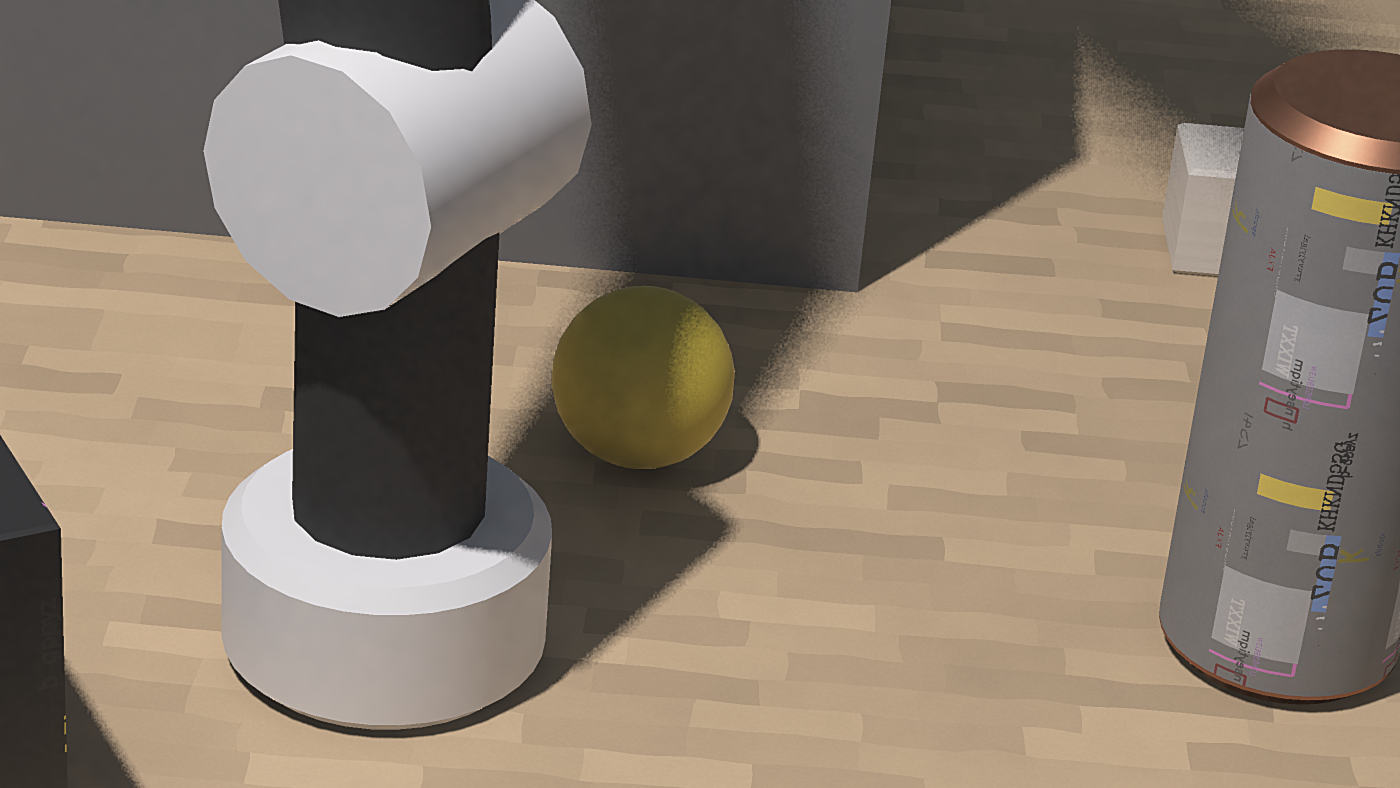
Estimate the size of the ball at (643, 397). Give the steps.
Physical span ≈ 4.2 cm
Opposite edges: (643, 286), (643, 468)
Span in the image = 468 - 286 = 182 px
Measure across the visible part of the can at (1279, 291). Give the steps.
Physical span ≈ 13.7 cm
Opposite edges: (1279, 66), (1279, 702)
Span in the image = 702 - 66 = 636 px
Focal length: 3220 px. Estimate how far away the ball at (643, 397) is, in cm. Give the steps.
Depth = focal length × physical span / span in the image = 3220 × 4.2 / 182 = 74.3 cm
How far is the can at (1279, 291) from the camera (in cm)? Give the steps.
Depth = focal length × physical span / span in the image = 3220 × 13.7 / 636 = 69.4 cm
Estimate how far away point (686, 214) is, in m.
0.835
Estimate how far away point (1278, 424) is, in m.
0.660
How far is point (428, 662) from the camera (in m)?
0.650
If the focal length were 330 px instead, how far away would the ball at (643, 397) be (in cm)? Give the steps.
Depth = focal length × physical span / span in the image = 330 × 4.2 / 182 = 7.6 cm
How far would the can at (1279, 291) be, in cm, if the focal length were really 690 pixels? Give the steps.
Depth = focal length × physical span / span in the image = 690 × 13.7 / 636 = 14.9 cm
